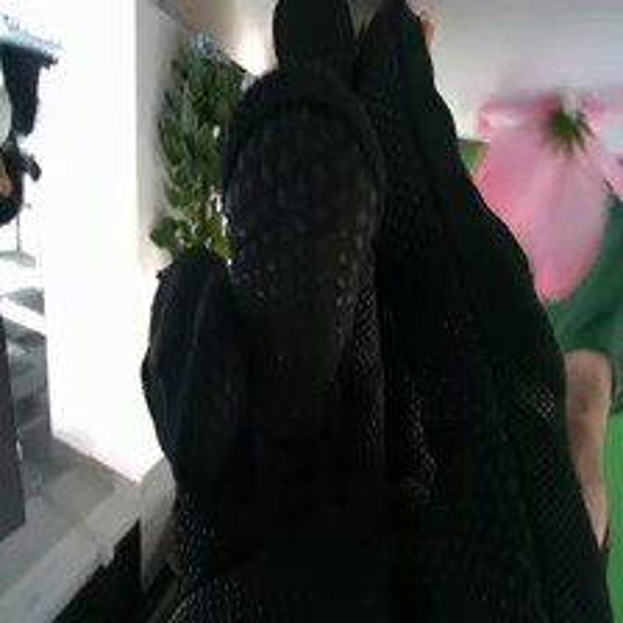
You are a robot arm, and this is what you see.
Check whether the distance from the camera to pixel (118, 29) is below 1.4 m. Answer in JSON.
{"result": false}
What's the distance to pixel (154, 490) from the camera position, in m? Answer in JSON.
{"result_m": 2.87}
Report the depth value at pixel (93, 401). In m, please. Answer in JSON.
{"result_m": 3.01}
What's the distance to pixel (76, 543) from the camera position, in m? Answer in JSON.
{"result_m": 2.38}
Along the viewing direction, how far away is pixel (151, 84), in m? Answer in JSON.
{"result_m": 2.64}
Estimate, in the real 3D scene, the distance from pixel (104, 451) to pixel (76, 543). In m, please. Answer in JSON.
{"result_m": 0.75}
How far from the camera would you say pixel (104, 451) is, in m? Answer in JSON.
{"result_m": 3.05}
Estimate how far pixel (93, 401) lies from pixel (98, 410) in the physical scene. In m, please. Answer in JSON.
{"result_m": 0.07}
